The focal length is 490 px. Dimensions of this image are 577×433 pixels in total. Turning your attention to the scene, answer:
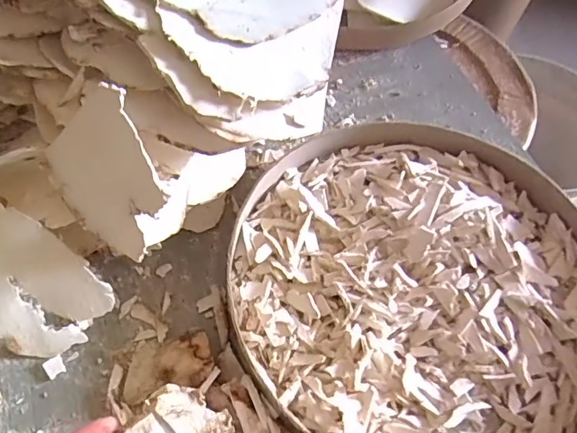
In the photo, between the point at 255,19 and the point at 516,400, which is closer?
the point at 255,19

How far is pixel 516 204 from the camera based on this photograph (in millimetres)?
454

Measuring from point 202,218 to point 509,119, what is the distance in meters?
0.349

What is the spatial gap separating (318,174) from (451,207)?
0.393 ft

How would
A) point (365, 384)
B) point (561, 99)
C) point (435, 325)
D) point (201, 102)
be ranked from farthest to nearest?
point (561, 99)
point (435, 325)
point (365, 384)
point (201, 102)

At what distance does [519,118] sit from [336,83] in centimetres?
19.9

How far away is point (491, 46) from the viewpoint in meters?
0.594

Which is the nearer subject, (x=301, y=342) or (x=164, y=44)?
(x=164, y=44)

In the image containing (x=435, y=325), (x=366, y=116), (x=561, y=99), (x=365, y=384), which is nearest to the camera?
(x=365, y=384)

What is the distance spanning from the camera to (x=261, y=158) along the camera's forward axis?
48.8 centimetres

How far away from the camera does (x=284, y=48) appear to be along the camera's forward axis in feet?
1.091

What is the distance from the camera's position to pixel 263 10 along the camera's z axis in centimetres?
34.0

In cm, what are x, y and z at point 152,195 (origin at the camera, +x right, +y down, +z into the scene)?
(-9.1, -1.4, 32.1)

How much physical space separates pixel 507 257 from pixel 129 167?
304 mm

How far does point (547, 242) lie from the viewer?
433mm

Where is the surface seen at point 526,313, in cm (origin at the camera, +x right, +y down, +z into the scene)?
(18.6, 7.6, 39.6)

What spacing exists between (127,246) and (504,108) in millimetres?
434

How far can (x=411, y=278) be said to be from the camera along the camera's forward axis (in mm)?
406

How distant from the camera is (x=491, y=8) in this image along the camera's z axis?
1.096 m

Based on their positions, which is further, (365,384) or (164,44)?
(365,384)

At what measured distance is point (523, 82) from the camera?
1.880ft

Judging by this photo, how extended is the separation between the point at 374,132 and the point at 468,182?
0.322 feet

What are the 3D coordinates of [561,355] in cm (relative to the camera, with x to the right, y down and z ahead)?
(20.7, 10.6, 38.6)
